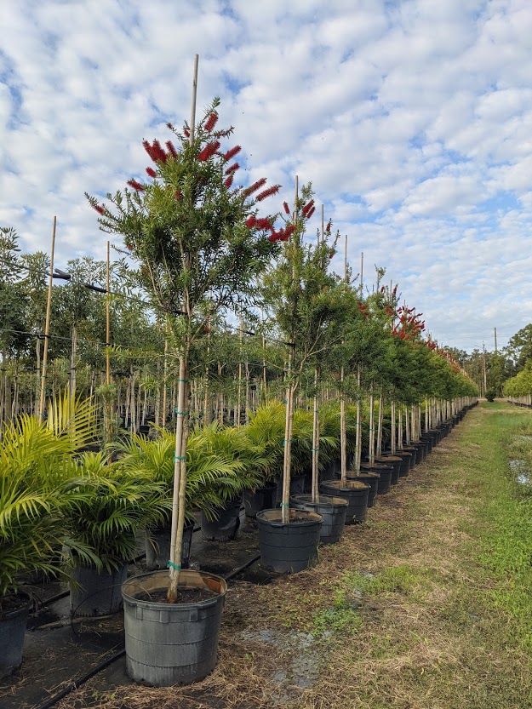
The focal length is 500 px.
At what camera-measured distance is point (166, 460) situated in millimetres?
5438

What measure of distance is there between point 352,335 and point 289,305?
1.13 meters

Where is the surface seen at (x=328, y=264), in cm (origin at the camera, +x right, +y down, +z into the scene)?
(83, -121, 668)

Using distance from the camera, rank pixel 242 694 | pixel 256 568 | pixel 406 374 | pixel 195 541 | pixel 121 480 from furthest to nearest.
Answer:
pixel 406 374 → pixel 195 541 → pixel 256 568 → pixel 121 480 → pixel 242 694

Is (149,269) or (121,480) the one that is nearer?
(149,269)

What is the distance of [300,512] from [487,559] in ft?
7.55

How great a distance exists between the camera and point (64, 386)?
680 inches

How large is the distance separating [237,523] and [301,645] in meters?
3.30

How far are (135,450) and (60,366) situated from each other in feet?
39.4

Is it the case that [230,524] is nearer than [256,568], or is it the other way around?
[256,568]

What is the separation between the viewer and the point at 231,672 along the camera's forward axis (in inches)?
137

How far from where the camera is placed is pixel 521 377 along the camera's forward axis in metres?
50.1

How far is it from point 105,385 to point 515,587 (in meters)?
6.01

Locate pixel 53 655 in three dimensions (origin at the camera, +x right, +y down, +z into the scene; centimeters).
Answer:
(-155, 220, 362)

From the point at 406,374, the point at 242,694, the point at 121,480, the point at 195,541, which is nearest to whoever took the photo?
the point at 242,694

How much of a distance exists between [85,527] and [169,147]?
3.27 metres

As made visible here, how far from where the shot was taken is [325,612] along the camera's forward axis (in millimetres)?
4527

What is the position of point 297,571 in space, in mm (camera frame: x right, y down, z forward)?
(355, 2448, 5605)

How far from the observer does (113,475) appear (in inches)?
184

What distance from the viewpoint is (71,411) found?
4250 millimetres

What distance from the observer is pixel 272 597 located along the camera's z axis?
4.89 metres

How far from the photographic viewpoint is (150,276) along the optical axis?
3.96m

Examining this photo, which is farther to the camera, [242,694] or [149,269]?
[149,269]
